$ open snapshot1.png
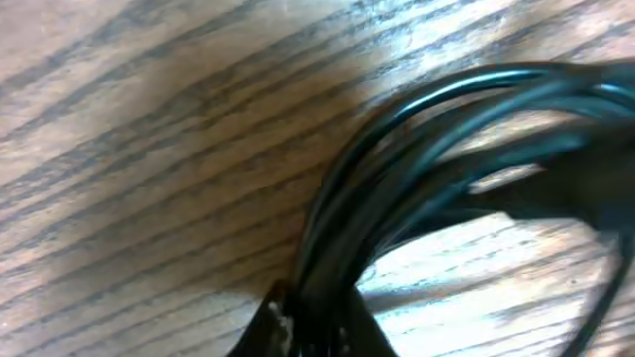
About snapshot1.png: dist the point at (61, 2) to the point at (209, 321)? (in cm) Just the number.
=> 8.7
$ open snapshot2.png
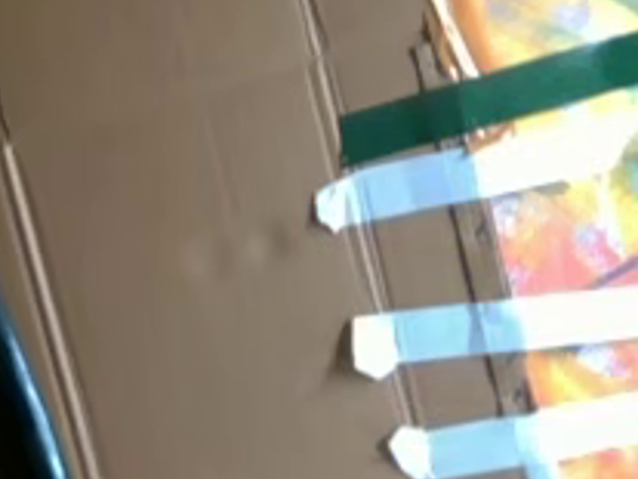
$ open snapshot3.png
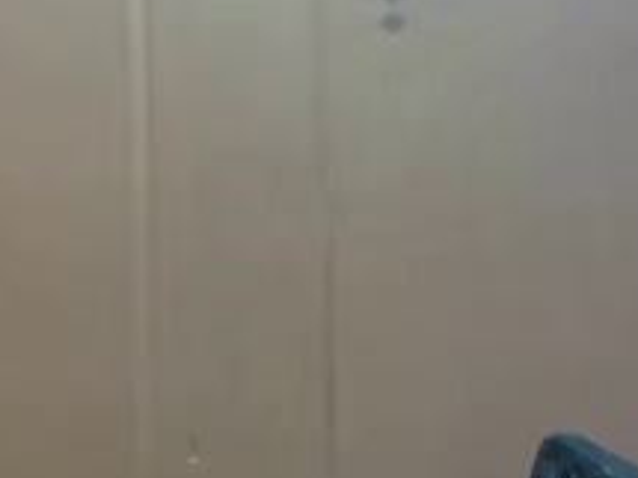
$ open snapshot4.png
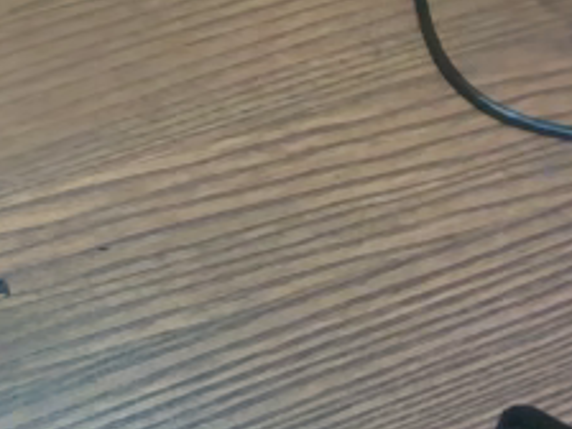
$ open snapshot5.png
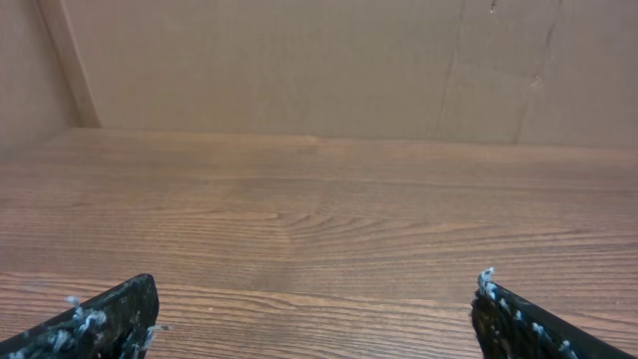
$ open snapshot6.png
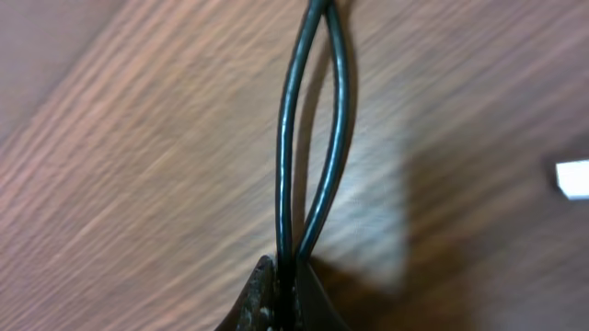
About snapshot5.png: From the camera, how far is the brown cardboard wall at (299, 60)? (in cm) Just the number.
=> 55.9
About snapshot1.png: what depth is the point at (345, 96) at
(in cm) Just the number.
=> 8.5
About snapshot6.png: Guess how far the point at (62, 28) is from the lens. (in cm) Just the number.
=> 15.2
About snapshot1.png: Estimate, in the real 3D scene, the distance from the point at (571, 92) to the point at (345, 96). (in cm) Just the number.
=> 5.4
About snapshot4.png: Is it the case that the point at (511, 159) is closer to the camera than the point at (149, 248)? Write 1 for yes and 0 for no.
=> 0
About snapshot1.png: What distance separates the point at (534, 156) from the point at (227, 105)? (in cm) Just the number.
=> 7.8
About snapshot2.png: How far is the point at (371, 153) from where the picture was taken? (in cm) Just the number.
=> 96.7
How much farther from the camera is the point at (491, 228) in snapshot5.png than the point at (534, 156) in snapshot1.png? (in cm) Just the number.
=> 29.2
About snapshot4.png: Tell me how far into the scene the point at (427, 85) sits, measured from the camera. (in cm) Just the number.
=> 34.4
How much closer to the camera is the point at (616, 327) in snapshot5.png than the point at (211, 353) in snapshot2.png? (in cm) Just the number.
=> 68.2
